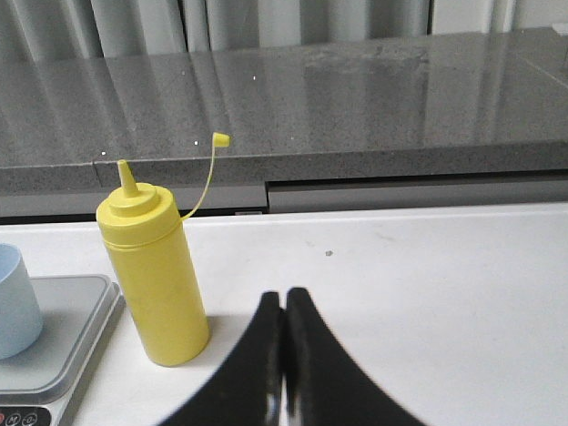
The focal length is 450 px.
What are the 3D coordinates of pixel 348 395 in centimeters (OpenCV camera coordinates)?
(1.0, 2.8, 7.0)

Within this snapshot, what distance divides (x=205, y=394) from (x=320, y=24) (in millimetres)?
1149

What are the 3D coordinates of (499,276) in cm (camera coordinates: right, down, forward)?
(23.0, 6.7, 48.4)

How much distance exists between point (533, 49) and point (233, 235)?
2.273 feet

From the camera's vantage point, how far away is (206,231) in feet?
1.982

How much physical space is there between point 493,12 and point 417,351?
888 mm

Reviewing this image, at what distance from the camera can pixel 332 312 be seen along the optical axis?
1.520 ft

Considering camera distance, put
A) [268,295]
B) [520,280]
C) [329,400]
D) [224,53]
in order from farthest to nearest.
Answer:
[224,53]
[520,280]
[268,295]
[329,400]

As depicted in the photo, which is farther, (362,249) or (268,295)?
(362,249)

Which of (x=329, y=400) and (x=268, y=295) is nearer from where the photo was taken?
(x=329, y=400)

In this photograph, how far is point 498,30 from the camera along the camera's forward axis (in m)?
1.018

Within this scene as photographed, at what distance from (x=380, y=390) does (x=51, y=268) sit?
1.902 ft

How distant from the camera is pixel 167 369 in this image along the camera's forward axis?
42.1 centimetres

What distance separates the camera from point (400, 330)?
1.431 feet

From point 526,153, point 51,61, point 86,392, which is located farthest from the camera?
point 51,61

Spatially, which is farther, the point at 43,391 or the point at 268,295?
the point at 43,391

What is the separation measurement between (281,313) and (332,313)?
1.227 feet

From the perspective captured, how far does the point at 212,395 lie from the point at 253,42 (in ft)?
3.801

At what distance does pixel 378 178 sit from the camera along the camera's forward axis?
610 millimetres

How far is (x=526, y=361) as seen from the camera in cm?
39.5

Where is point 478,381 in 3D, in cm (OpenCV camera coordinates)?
(16.3, 14.2, 38.4)

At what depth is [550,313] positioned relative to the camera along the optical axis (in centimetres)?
43.7

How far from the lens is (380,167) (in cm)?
56.6
